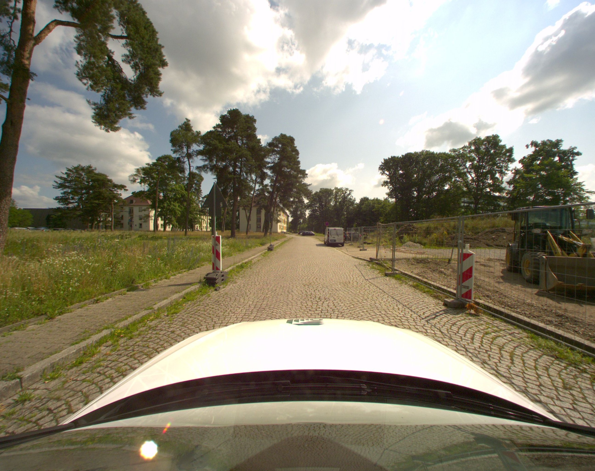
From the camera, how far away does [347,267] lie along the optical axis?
9.60 meters

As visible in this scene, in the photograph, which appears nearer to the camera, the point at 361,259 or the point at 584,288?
the point at 584,288

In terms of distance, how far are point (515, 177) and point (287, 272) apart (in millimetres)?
72934

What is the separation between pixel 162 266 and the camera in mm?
6742

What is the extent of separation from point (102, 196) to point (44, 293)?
5922 centimetres

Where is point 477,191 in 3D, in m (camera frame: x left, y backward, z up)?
(-44.06, -55.85, 10.59)

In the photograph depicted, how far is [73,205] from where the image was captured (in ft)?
213

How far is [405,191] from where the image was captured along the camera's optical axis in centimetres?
7181

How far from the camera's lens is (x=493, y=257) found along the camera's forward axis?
500 inches

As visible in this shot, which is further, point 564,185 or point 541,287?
point 564,185

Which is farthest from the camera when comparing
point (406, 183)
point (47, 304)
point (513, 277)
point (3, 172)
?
point (406, 183)

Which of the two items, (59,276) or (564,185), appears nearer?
(59,276)

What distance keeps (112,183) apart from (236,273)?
198 ft

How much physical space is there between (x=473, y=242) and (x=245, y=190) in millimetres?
26069

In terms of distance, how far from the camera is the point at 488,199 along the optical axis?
5425 centimetres

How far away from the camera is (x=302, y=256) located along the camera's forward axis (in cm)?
1346

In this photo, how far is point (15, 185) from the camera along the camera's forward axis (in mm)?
9668

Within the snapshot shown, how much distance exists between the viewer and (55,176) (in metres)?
64.0

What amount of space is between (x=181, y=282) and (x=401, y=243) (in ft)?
68.0

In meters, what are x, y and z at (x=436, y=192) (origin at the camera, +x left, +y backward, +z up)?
(-38.54, -63.85, 11.87)

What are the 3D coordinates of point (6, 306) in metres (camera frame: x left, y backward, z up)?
(4.56, -3.44, -1.10)

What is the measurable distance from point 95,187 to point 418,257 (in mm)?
61903

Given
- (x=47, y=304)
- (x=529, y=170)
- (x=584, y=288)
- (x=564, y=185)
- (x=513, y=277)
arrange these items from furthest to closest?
(x=529, y=170) → (x=564, y=185) → (x=513, y=277) → (x=584, y=288) → (x=47, y=304)
